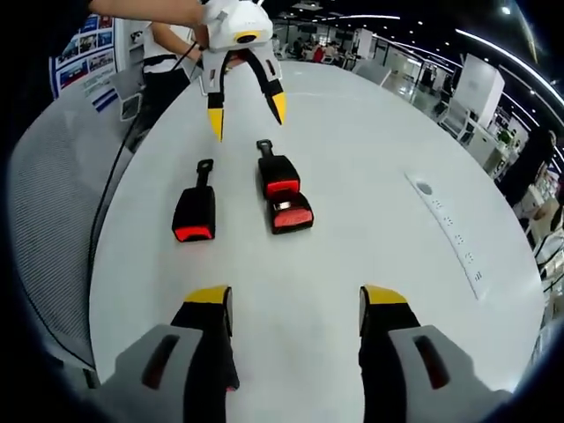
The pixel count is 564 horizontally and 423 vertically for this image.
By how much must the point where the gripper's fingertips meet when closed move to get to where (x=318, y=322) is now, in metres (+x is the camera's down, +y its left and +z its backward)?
(0.052, -0.027, -0.037)

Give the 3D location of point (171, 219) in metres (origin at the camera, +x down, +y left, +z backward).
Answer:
(0.014, 0.161, -0.223)

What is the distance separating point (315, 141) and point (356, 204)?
168mm

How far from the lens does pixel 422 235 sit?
23.8cm

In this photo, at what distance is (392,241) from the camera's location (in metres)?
0.228

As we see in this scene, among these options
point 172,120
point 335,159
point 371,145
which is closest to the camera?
point 335,159

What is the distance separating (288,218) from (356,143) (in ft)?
0.880

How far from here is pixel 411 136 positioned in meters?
0.460

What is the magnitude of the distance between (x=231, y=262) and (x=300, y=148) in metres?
0.243

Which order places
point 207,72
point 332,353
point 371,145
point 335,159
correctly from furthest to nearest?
point 371,145 → point 335,159 → point 207,72 → point 332,353

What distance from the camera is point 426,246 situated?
226mm

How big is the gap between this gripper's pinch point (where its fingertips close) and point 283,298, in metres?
0.060

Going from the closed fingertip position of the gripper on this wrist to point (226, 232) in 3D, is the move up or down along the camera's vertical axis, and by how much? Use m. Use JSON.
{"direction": "up", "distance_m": 0.034}

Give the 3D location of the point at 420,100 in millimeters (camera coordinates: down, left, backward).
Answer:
(-2825, -3446, -3291)

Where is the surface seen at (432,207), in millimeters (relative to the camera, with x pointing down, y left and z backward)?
(-5, -273, -276)

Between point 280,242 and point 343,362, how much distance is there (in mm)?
155

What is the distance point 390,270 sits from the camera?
0.201 m

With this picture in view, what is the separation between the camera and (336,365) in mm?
133

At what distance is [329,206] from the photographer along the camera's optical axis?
25.8 cm

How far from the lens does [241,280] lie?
185mm

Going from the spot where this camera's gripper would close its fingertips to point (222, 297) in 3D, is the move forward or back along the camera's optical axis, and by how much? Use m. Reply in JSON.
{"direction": "back", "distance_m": 0.038}

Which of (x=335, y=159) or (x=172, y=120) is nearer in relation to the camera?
(x=335, y=159)

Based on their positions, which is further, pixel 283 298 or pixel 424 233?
pixel 424 233

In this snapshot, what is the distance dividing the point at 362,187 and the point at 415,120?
615mm

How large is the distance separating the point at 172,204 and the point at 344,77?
1.217m

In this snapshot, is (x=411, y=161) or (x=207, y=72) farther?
(x=411, y=161)

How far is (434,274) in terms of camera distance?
0.197 m
